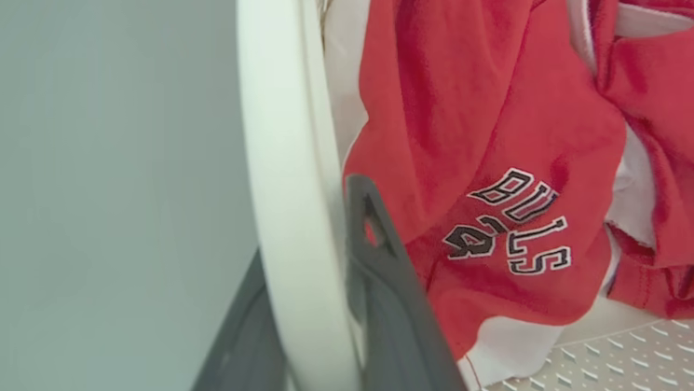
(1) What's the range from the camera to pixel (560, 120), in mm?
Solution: 157 mm
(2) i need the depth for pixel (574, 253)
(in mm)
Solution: 165 mm
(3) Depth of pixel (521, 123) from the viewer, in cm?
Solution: 15.4 cm
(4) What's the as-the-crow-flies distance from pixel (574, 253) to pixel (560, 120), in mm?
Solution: 48 mm
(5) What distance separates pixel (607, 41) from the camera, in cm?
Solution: 17.3 cm
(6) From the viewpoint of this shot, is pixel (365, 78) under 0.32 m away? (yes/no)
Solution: yes
